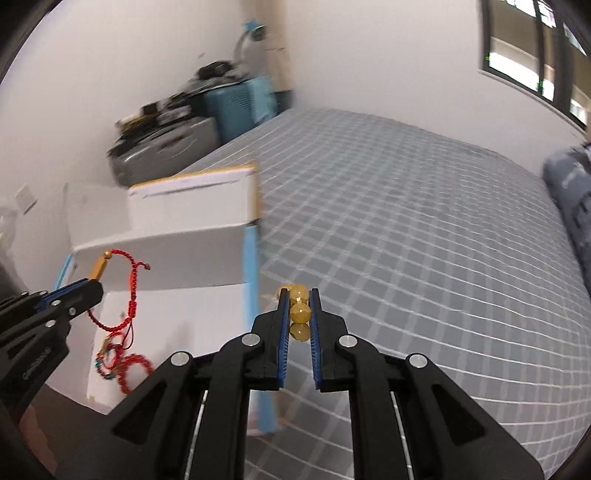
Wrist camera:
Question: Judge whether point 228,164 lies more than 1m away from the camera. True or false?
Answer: false

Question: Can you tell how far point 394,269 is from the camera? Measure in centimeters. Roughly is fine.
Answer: about 38cm

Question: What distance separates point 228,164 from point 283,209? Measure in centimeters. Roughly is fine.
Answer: about 34cm

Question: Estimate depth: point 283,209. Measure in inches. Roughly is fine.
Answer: about 20in

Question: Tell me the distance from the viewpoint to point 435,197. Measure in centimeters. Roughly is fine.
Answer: about 56cm

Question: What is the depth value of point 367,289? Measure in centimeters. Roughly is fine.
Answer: about 35cm

